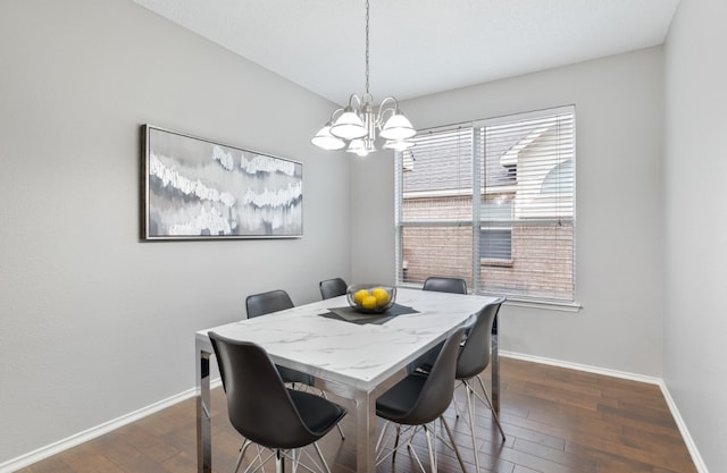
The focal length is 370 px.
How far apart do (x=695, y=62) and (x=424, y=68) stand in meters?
1.93

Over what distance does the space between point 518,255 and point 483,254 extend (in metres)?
0.34

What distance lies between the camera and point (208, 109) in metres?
2.87

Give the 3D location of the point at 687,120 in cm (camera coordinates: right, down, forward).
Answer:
(193, -69, 219)

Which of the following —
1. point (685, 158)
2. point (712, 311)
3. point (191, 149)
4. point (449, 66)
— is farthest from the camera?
point (449, 66)

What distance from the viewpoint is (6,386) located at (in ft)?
6.21

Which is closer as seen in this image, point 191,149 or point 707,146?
point 707,146

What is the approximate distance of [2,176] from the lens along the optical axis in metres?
1.87

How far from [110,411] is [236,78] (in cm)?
259

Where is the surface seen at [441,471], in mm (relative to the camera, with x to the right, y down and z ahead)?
(391, 1181, 1852)

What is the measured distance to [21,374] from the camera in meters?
1.94

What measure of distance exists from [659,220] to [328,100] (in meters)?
3.30

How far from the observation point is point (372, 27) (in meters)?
2.69

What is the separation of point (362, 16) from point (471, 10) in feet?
2.42

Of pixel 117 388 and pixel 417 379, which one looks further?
pixel 117 388

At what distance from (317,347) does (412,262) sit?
2.78 m

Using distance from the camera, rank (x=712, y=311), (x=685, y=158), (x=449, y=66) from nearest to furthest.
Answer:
(x=712, y=311), (x=685, y=158), (x=449, y=66)

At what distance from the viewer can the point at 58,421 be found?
2.07 meters

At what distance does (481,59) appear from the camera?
3189 millimetres

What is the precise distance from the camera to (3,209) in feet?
6.16

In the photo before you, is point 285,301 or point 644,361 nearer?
point 285,301

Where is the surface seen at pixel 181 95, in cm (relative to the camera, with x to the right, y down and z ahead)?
(-133, -102, 268)

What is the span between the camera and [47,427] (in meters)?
2.03
